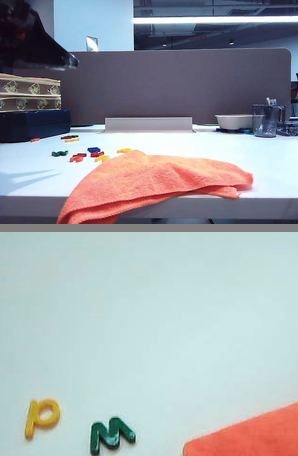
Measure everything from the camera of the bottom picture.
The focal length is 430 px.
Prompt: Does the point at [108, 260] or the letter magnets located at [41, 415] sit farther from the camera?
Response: The point at [108, 260]

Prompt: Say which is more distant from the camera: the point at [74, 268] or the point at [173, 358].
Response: The point at [74, 268]

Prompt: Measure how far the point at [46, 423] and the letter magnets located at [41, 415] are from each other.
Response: 12 mm

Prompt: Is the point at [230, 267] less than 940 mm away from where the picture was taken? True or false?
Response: True

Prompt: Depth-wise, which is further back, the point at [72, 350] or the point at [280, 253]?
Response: The point at [280, 253]

